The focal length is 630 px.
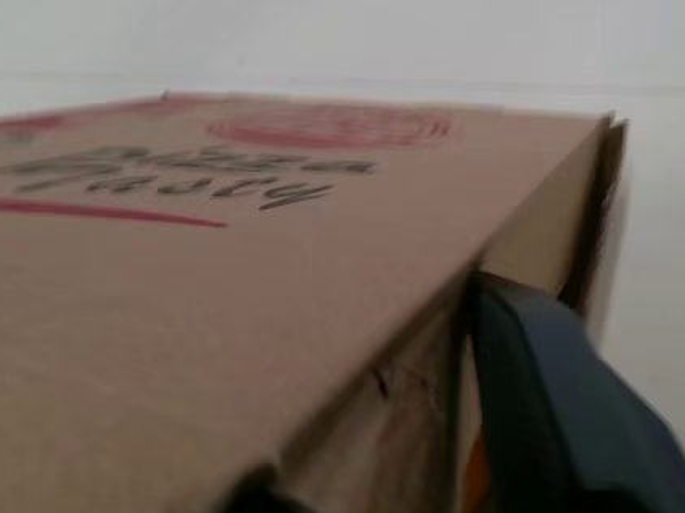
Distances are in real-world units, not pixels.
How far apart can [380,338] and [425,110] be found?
0.603 feet

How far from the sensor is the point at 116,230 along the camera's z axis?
0.099 m

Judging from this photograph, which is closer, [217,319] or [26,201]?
[217,319]

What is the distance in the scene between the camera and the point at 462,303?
0.084 metres

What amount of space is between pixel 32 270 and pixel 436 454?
5.8 cm

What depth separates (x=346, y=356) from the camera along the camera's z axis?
2.53 inches

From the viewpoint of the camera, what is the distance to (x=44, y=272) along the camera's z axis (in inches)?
3.22

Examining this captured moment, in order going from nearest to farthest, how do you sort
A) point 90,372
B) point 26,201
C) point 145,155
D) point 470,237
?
1. point 90,372
2. point 470,237
3. point 26,201
4. point 145,155

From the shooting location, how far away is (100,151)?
0.522ft

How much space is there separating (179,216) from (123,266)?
2.6 centimetres

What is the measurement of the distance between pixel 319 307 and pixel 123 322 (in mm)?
21

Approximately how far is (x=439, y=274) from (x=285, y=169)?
0.213 ft

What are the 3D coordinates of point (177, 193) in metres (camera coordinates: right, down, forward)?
(-0.032, -0.012, 0.122)

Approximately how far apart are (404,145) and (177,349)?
0.347 ft

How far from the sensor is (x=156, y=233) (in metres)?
0.097

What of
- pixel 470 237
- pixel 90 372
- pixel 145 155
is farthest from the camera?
pixel 145 155

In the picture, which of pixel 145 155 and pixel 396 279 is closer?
pixel 396 279

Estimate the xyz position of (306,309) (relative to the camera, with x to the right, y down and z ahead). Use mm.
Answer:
(-4, 6, 71)

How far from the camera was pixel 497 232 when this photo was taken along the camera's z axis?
0.312 ft

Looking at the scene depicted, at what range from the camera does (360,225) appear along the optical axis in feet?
0.318

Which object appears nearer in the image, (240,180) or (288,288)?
(288,288)

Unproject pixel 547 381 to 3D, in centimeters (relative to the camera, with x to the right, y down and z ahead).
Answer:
(2.2, 1.3, 6.7)

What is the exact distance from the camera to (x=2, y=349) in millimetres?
65
